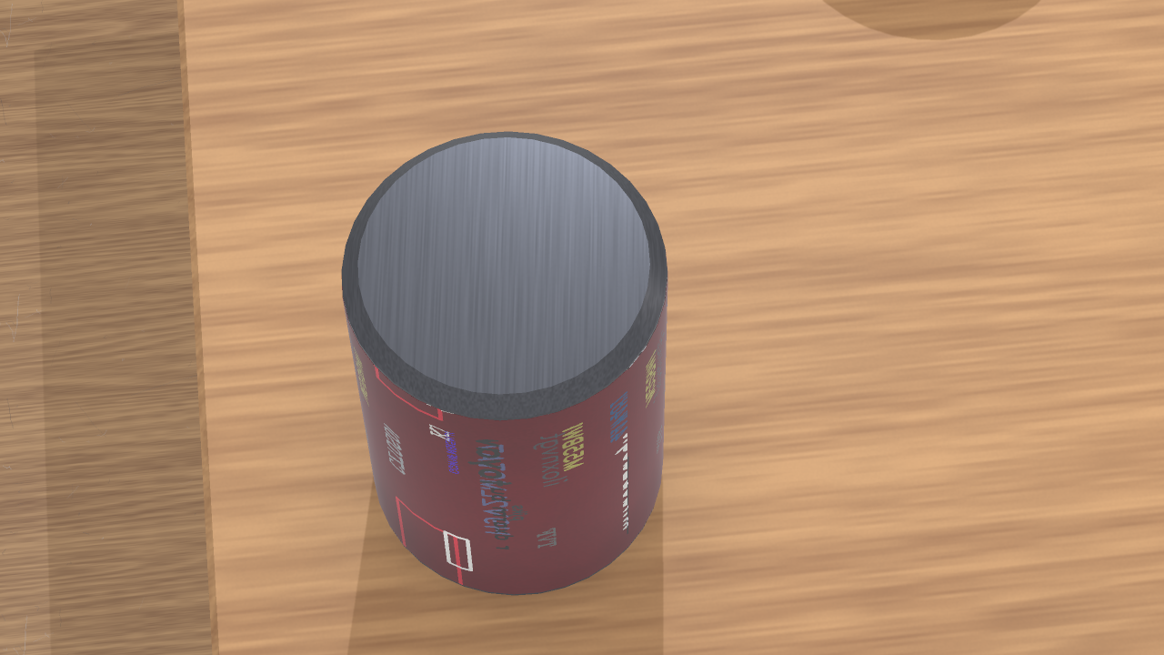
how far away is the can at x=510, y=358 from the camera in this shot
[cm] 68.4
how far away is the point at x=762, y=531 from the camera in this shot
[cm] 78.4
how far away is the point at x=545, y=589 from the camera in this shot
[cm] 77.0
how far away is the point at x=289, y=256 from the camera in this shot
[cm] 82.2
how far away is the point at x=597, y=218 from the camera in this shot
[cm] 70.0
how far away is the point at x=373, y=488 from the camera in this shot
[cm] 79.0
